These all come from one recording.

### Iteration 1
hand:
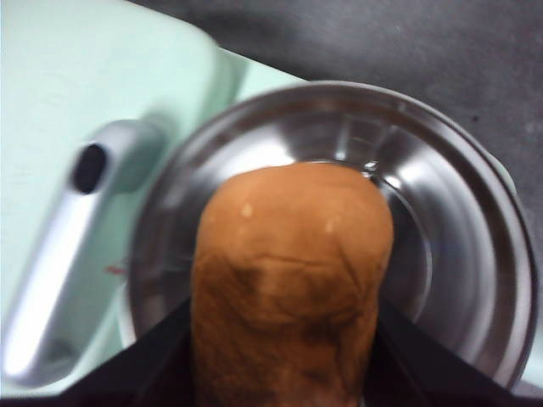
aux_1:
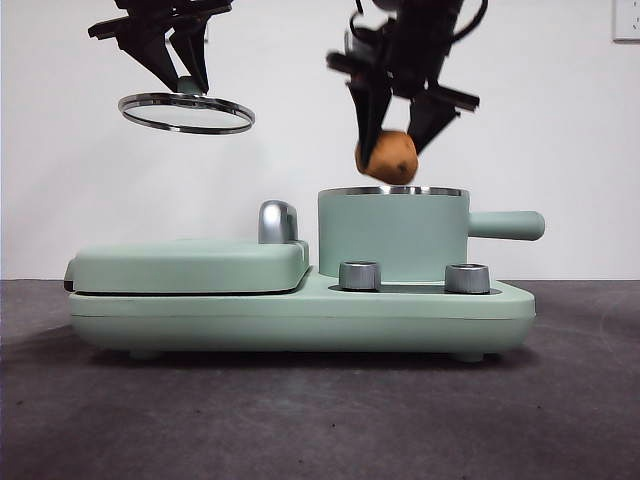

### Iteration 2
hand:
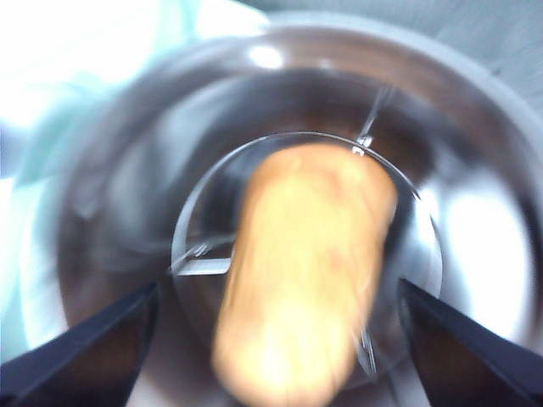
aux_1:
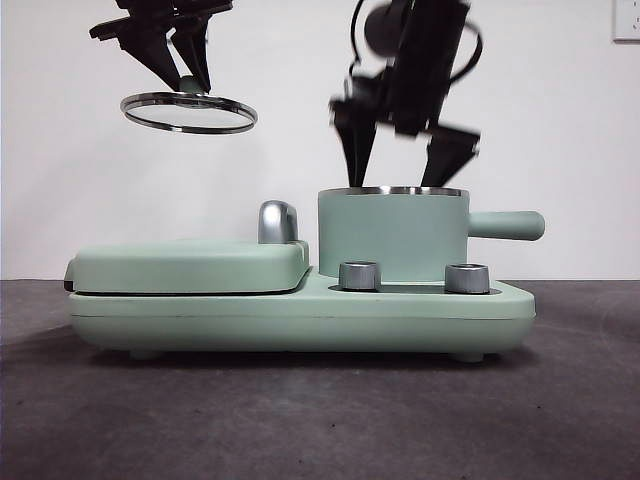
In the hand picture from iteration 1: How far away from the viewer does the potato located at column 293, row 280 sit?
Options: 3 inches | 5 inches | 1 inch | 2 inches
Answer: 3 inches
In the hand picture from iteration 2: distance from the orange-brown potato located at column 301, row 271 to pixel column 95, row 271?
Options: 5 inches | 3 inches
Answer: 3 inches
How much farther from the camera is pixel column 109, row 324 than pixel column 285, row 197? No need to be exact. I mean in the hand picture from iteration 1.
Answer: 5 inches
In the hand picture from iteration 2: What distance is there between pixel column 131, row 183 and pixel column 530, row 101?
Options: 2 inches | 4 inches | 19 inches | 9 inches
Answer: 9 inches
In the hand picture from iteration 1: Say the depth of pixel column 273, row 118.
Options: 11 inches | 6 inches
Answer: 6 inches
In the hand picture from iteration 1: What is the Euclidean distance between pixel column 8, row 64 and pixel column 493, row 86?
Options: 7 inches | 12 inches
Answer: 12 inches
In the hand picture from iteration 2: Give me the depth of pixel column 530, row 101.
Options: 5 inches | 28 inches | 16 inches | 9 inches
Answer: 9 inches
